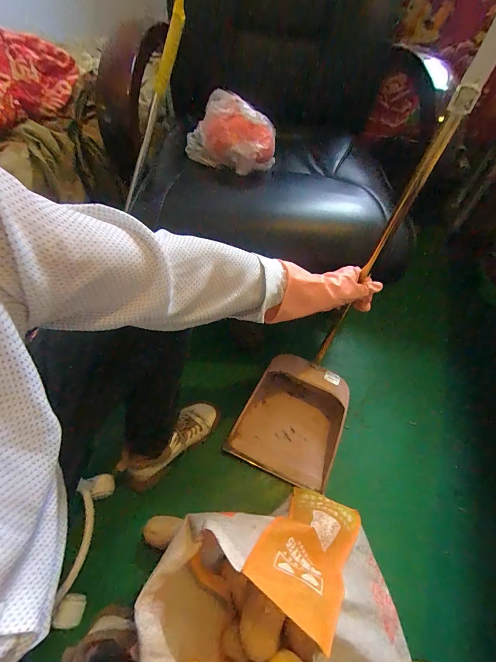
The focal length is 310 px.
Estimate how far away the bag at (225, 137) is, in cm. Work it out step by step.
Edge pixels: (200, 120), (274, 163)
Real span ≈ 18.3 cm
Span in the image = √((274 − 200)² + (163 − 120)²) = 86 px
Distance from the camera = focal length × real span / span in the image = 310 × 18.3 / 86 = 66.0 cm
